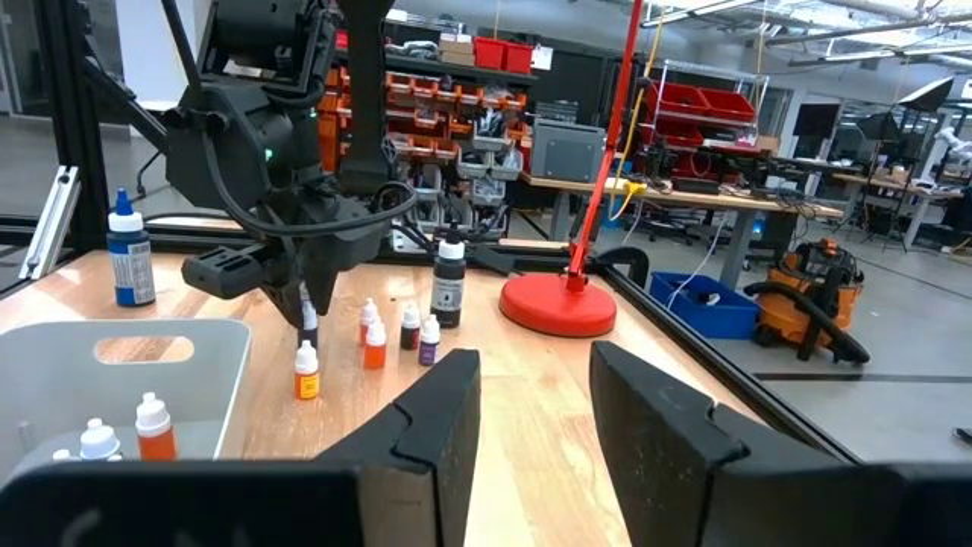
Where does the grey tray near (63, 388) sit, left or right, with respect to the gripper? Left
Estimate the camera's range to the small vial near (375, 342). About 44.3 cm
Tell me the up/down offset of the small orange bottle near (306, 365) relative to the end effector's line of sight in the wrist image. 14.3 cm down
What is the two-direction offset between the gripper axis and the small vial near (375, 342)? 11.3 cm to the left / 15.4 cm down
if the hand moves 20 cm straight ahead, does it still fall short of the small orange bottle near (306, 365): Yes
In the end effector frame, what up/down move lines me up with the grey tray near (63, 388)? 12.3 cm down
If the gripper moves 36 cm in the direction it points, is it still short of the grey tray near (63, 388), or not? No
